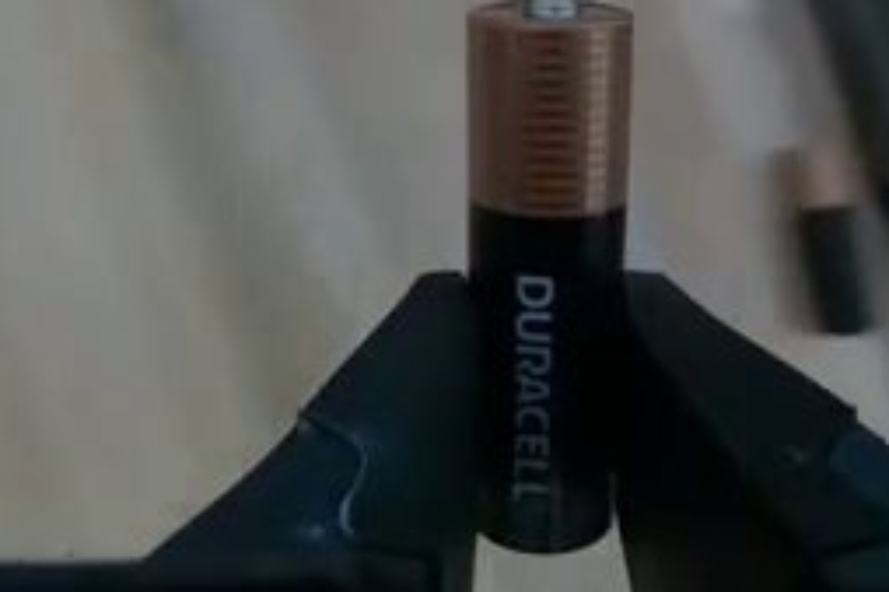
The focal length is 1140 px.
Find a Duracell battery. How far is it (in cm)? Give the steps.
Position in the image: (554, 40)
Edges: (470, 274), (621, 274)
Span in pixels = 621 - 470 = 151 px
Real span ≈ 1.3 cm
Depth = focal length * real span / span in pixels = 1140 * 1.3 / 151 = 9.8 cm
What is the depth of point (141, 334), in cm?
26.3
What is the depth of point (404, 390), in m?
0.078
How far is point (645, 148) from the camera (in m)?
0.291
